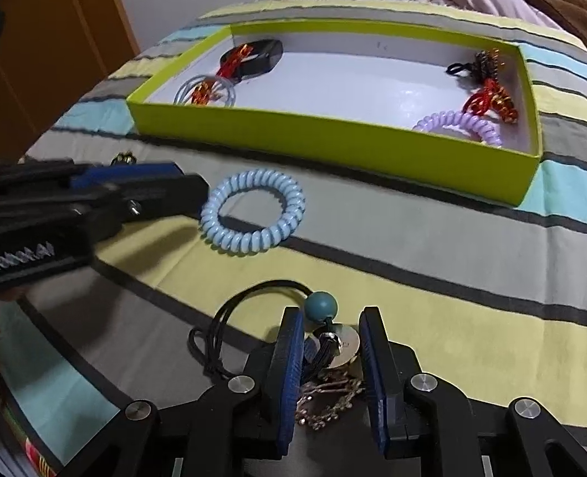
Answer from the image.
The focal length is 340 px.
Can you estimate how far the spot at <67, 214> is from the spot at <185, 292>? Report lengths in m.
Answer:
0.079 m
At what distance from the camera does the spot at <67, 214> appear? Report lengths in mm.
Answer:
86 mm
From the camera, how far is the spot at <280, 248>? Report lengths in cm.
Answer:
16.2 cm
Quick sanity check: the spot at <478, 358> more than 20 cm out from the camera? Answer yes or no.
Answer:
no
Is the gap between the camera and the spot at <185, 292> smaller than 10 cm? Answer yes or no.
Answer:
no
